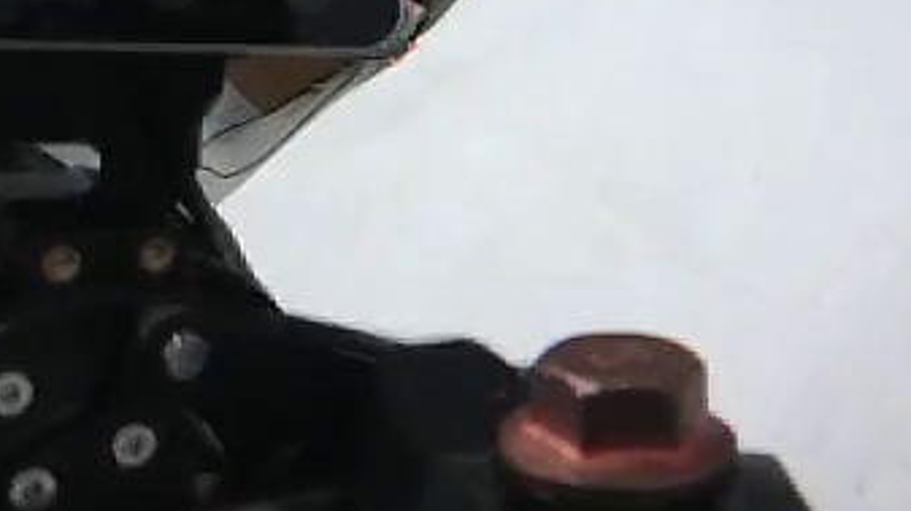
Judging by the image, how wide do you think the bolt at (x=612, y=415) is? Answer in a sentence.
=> The estimated width of the bolt at (x=612, y=415) is 16 mm.
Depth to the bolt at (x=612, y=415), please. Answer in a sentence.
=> The bolt at (x=612, y=415) sits 102 mm from the camera.
